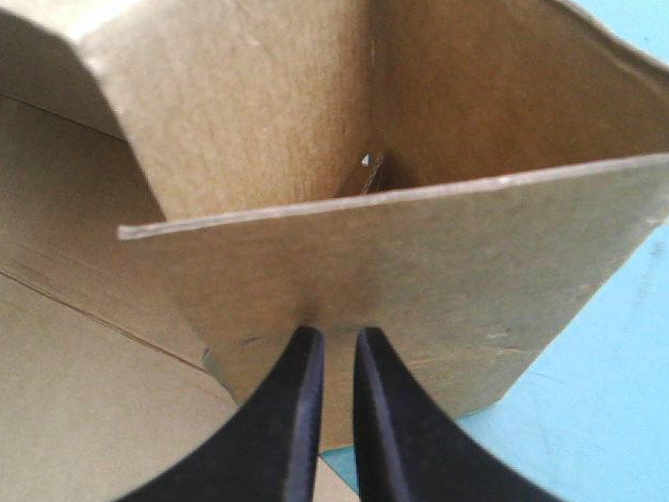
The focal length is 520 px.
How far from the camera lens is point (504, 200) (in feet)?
0.319

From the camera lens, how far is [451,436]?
3.09 inches

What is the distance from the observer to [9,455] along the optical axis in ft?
0.817

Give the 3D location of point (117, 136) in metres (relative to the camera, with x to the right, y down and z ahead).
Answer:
(-0.133, -0.070, 0.321)

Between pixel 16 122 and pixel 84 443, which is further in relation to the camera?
pixel 16 122

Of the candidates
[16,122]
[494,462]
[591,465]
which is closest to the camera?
[494,462]

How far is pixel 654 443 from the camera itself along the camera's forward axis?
230 mm

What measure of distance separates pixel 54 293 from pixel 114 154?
0.297 feet

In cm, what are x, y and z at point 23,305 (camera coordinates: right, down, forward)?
(-16.3, 2.8, 28.0)

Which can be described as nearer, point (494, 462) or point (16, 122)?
point (494, 462)

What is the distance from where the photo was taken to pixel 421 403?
8.8 cm

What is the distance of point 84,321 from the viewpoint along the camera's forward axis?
0.273 meters

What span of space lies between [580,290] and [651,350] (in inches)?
5.45

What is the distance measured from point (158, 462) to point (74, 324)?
8.4 cm

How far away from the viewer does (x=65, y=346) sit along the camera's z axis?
0.268 meters

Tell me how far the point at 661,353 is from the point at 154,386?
236 mm

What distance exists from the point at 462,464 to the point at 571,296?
0.086 meters

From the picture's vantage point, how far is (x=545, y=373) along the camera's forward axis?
24.6 centimetres

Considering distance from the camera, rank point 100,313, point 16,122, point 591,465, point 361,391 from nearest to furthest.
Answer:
point 361,391 < point 591,465 < point 100,313 < point 16,122

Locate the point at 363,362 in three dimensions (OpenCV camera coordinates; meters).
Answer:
(0.006, 0.021, 0.102)

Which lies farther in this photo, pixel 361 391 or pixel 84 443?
pixel 84 443

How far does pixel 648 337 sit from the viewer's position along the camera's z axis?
0.815 ft

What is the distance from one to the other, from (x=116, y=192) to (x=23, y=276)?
0.066m
